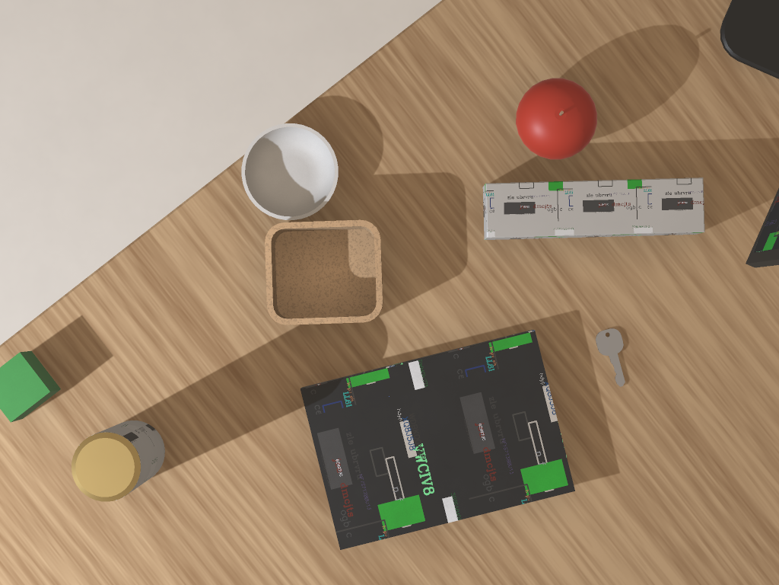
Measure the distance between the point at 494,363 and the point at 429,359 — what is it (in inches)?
2.13

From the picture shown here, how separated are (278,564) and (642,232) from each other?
41.4cm

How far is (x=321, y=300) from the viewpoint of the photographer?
129.1cm

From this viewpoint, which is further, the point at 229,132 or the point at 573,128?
the point at 229,132

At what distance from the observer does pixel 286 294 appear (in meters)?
1.29

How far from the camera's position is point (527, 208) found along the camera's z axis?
1256 mm

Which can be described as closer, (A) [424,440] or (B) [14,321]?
(A) [424,440]

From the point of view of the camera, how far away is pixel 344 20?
211.9cm

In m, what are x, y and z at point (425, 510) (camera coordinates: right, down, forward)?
(0.030, 0.182, 1.268)

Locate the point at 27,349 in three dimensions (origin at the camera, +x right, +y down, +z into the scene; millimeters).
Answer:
(-308, 48, 1293)

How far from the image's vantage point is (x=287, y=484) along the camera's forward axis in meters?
1.29

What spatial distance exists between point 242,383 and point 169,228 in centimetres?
14.6

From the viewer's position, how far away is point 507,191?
1256 millimetres

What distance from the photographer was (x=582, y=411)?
4.241 ft

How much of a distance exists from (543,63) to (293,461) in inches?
15.73

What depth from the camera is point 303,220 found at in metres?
1.29

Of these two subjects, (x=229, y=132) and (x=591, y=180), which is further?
(x=229, y=132)
